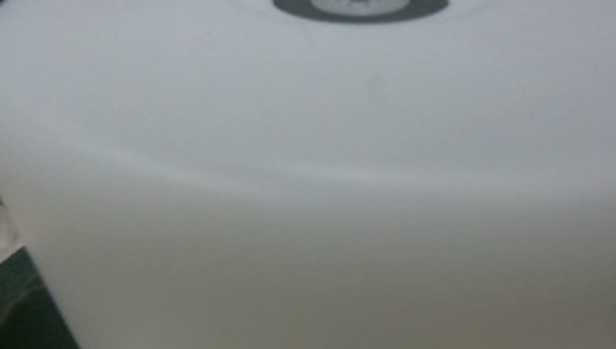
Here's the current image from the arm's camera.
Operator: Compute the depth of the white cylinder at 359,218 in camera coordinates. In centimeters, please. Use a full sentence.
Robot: In this image, the depth of the white cylinder at 359,218 is roughly 2.9 cm.
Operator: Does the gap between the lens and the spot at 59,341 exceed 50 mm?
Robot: yes
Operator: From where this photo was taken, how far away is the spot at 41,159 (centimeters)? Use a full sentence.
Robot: Measured from the camera, the spot at 41,159 is 3.4 cm away.
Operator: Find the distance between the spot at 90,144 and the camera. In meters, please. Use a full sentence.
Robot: From the viewpoint of this photo, the spot at 90,144 is 0.033 m away.
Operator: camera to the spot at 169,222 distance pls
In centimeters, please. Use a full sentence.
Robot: From where the picture was taken, the spot at 169,222 is about 3.0 cm away.
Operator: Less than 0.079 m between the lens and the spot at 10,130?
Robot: yes
